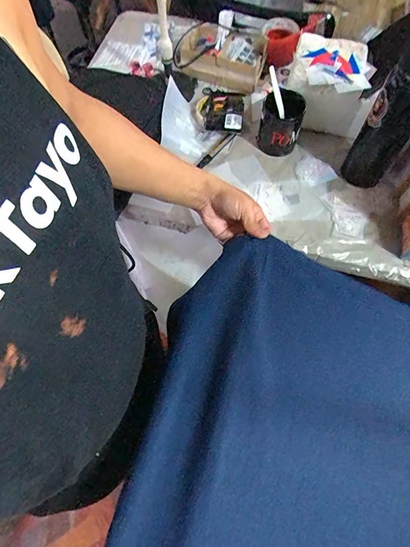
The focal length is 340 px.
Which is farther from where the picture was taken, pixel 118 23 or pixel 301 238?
pixel 118 23

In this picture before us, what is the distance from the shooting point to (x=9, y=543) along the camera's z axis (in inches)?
43.66

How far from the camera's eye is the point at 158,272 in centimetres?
97.9

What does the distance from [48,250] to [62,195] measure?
37mm

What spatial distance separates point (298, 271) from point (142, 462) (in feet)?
1.07

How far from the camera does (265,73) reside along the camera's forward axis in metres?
0.83

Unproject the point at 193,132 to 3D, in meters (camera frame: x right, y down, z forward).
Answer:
(-0.027, -0.318, 0.775)

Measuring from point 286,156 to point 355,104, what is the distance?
0.515 feet

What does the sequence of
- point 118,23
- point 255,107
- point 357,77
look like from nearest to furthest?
point 357,77
point 255,107
point 118,23

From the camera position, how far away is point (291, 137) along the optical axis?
695mm

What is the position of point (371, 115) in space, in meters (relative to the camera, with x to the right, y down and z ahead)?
(0.291, -0.277, 0.601)

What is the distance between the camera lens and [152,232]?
100.0 cm

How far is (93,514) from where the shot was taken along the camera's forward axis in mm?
1127

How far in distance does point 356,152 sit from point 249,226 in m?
0.39

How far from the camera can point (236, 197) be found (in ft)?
1.72

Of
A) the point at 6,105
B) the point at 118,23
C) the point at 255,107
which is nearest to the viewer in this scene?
the point at 6,105

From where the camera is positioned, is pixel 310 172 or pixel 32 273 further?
pixel 310 172

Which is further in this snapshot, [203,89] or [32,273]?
[203,89]

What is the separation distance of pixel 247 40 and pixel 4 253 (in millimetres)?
873

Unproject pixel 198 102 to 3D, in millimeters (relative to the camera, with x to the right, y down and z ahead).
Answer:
(-16, -402, 809)

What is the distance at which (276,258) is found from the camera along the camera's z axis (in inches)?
19.72

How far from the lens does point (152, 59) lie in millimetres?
894

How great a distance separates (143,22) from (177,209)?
62.2cm
